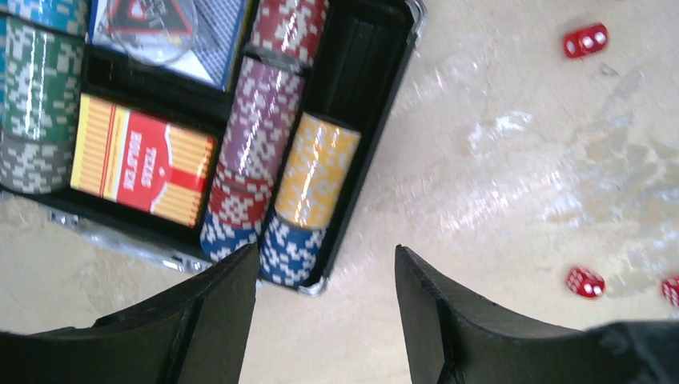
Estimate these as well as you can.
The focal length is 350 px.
[request] Do you need to move left to be aligned with the red die at (585, 40)?
[reply] nope
[request] Measure the sideways offset of the case at (373, 27) from the jaws. I need it in inches. Roughly is fine.
[reply] Maybe 1 in right.
[request] How far is it, along the gripper's heading, from the fingertips to the case at (373, 27)? I need it in inches. Roughly is fine.
[reply] Close to 6 in.
